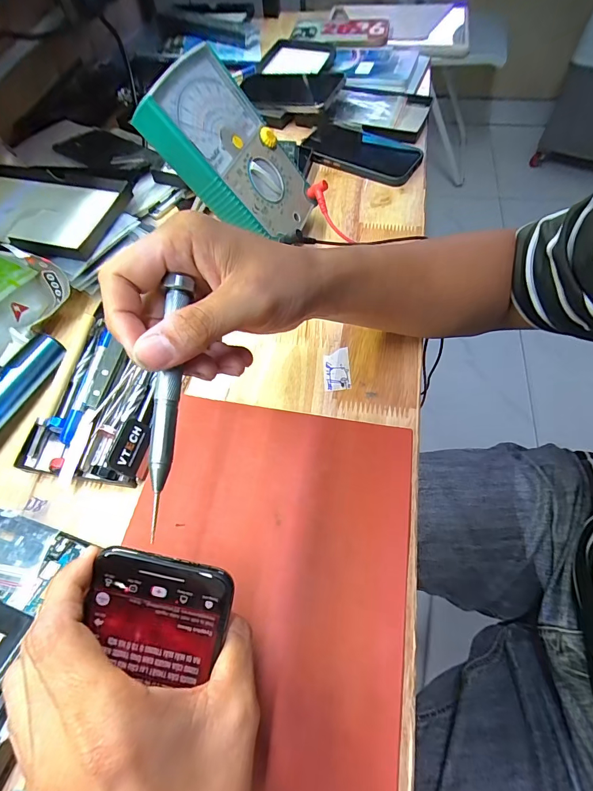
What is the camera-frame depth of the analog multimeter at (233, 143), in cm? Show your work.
Edges: (164, 73), (292, 242)
Real size parallel to the image plane ≈ 19.9 cm
Size in pixels = √((292 - 164)² + (242 - 73)²) = 212 px
Focal length ≈ 370 px
Distance from the camera = focal length · real size / size in pixels = 370 · 19.9 / 212 = 34.7 cm
